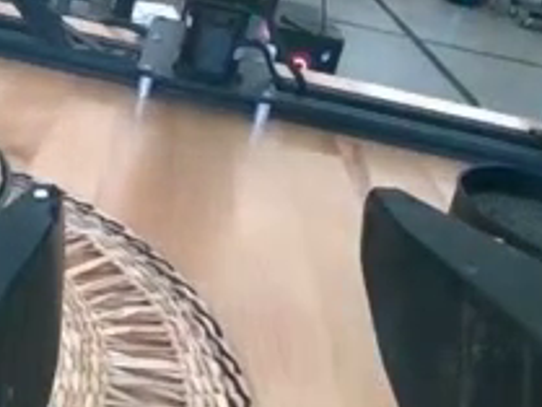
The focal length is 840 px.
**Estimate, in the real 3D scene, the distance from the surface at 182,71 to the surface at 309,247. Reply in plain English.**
About 0.281 metres, straight-line.

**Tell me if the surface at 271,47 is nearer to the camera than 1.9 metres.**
yes

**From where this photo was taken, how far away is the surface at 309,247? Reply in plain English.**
0.577 metres, roughly.

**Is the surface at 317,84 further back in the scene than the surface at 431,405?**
yes

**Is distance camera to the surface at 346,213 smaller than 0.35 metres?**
no

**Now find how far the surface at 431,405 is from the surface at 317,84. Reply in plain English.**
approx 0.776 metres

